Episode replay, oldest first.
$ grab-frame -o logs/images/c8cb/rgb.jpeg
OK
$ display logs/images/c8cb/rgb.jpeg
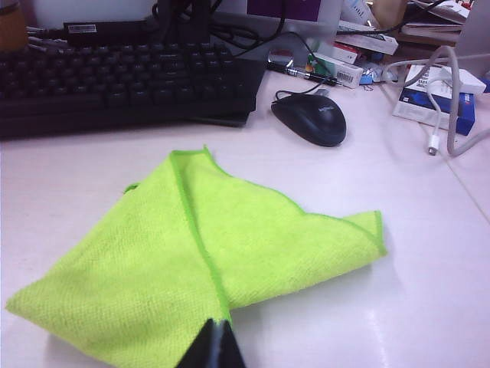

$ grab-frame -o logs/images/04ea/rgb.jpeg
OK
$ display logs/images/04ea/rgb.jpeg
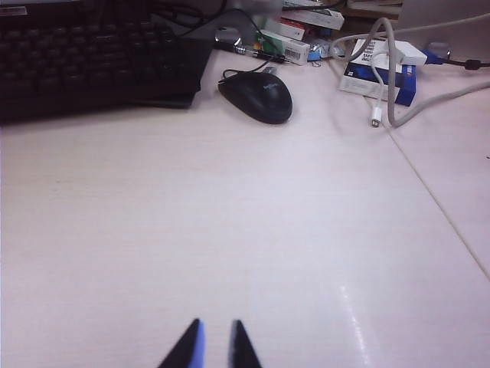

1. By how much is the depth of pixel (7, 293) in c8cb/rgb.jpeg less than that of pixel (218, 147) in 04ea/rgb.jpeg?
5.2 inches
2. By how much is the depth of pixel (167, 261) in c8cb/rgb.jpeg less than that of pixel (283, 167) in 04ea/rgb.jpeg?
4.4 inches
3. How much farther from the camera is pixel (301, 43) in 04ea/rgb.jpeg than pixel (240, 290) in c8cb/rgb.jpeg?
13.0 inches
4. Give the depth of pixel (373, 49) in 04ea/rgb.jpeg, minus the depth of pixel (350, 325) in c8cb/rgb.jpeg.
12.4 inches
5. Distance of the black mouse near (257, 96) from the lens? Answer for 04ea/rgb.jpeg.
15.6 inches
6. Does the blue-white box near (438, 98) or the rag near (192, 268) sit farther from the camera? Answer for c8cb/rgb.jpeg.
the blue-white box
